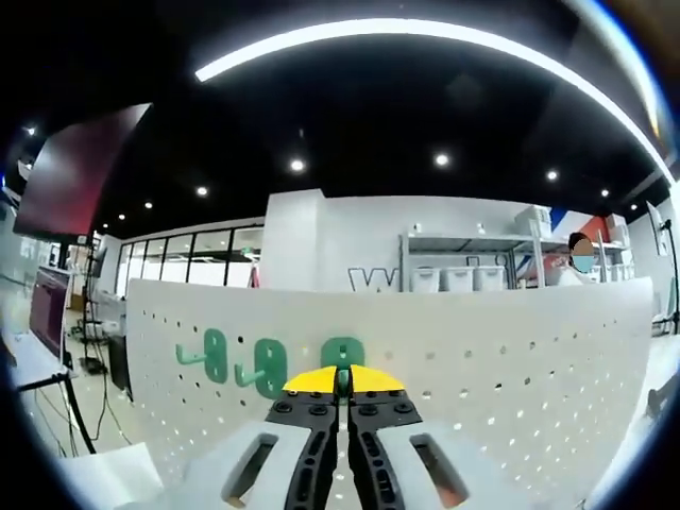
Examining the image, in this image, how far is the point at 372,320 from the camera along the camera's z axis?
0.423 ft

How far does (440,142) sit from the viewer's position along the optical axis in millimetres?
2104

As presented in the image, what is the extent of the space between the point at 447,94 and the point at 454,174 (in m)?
1.180

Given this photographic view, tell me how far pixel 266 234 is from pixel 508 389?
2.798 metres

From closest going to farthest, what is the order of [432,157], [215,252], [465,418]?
[465,418] → [432,157] → [215,252]

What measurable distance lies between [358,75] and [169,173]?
3.198 m

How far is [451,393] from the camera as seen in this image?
0.108 m

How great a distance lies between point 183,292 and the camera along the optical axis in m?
0.163

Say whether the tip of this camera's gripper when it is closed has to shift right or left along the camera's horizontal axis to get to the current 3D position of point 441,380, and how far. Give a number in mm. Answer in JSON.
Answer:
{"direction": "right", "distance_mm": 47}

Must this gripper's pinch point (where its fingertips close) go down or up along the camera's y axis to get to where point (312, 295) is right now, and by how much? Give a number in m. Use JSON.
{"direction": "up", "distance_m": 0.035}

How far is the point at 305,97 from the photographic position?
69.00 inches

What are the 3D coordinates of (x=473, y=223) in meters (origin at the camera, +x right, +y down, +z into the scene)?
(1.644, -0.501, 2.483)

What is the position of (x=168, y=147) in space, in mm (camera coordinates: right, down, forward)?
(-2446, -1622, 2101)

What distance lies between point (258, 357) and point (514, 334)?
170 millimetres

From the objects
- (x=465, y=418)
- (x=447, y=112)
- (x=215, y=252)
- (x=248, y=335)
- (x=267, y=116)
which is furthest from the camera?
(x=215, y=252)

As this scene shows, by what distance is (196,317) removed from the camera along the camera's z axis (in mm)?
155

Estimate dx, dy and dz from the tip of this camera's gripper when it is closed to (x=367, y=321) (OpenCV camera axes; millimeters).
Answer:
(3, -21, 2)

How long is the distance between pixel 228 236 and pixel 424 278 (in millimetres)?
3294

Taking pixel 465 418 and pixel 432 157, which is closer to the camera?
pixel 465 418

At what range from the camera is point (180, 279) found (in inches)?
144.04

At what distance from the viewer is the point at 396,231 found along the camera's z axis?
103.59 inches

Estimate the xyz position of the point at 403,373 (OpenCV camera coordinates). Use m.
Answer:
(0.035, 0.065, 0.118)

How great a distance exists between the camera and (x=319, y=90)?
66.16 inches

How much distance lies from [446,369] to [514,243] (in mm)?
2640

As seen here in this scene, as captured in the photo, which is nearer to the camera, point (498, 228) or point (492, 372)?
point (492, 372)

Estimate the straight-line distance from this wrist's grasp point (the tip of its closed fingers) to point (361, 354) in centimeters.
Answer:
0.3

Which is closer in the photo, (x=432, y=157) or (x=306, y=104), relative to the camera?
(x=306, y=104)
